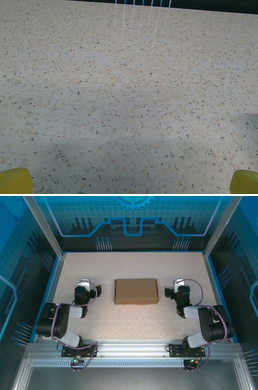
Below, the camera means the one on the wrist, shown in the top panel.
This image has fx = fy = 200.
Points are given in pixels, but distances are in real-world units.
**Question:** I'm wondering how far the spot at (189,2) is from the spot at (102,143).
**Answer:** about 36.6 centimetres

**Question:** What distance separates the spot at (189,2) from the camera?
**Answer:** about 42.4 centimetres

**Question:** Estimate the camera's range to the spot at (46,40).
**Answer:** about 29.5 centimetres

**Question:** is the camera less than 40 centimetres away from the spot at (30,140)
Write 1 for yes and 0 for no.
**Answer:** 1

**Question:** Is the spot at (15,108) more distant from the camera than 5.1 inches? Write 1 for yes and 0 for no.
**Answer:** 1

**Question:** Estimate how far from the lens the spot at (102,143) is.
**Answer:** about 18.7 centimetres

